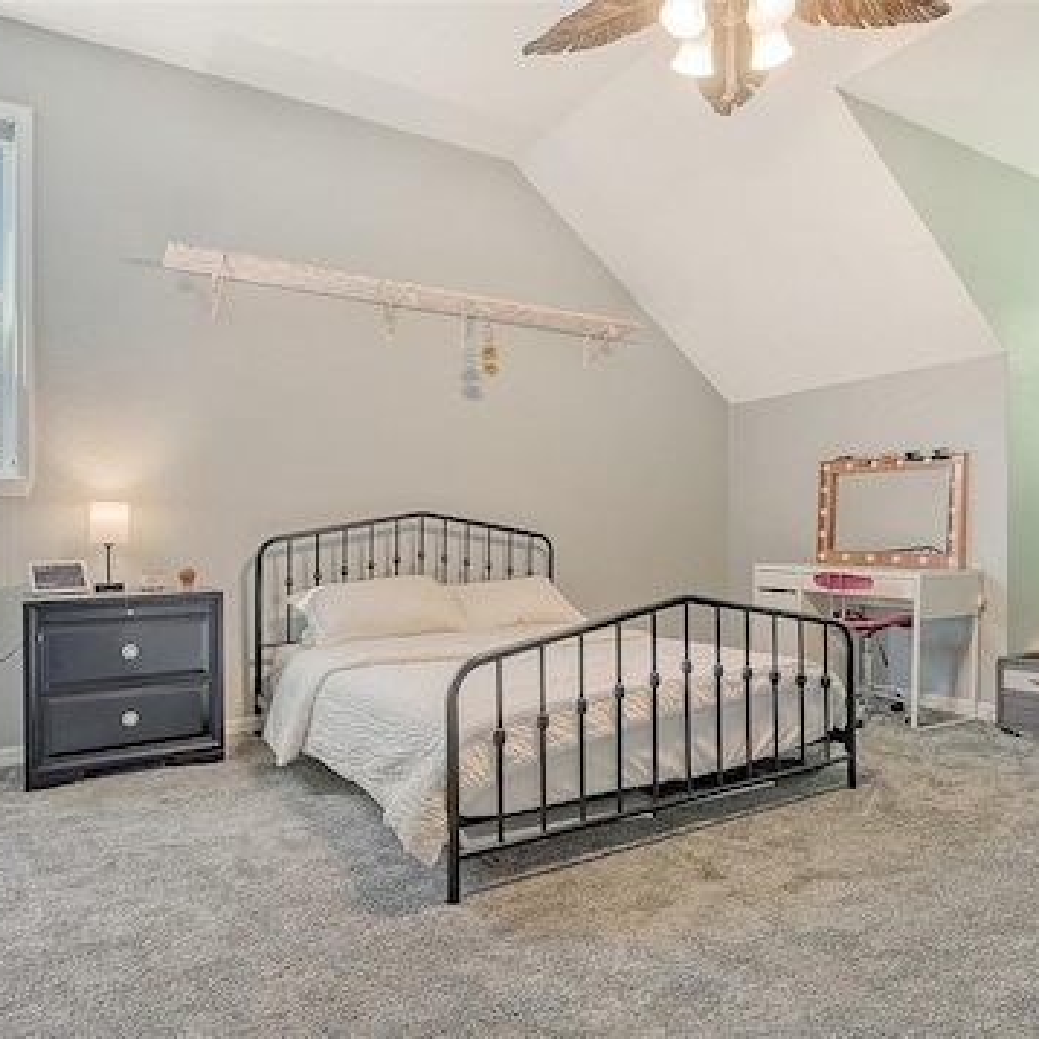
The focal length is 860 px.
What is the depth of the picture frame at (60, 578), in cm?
345.9
